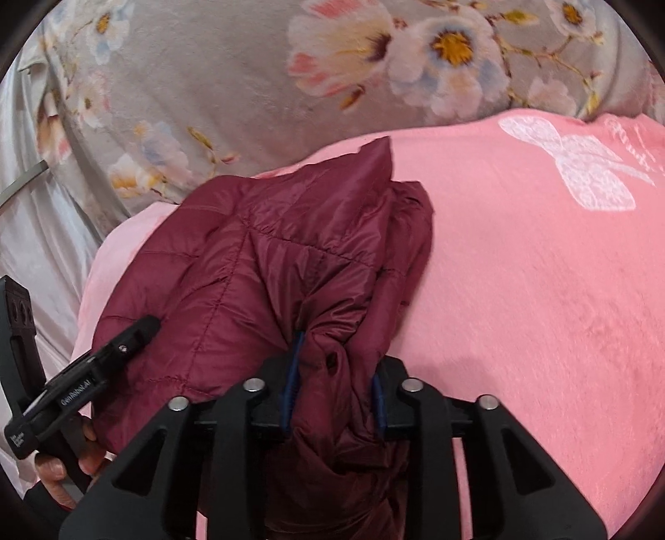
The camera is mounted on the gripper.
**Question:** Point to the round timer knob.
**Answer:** No round timer knob visible.

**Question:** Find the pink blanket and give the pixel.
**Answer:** column 540, row 312

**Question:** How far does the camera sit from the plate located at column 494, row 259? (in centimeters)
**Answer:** Not found.

